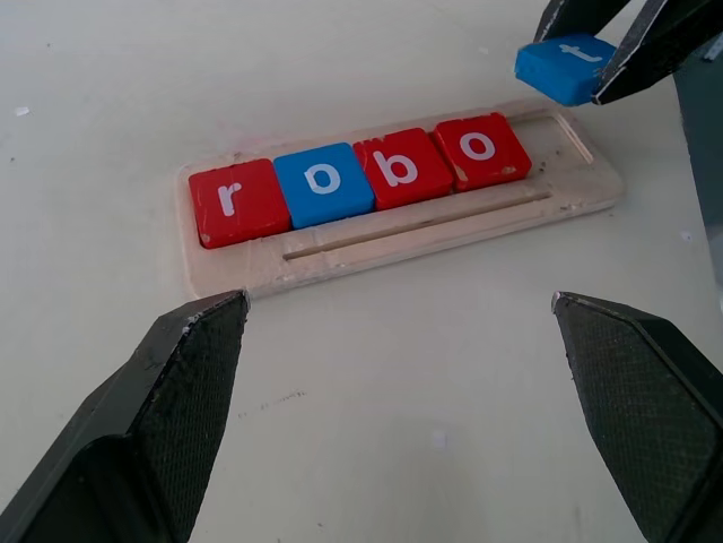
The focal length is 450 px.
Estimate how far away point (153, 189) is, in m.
0.17
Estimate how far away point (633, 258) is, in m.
0.17
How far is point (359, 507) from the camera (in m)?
0.12
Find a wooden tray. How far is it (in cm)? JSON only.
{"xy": [571, 181], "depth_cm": 18.2}
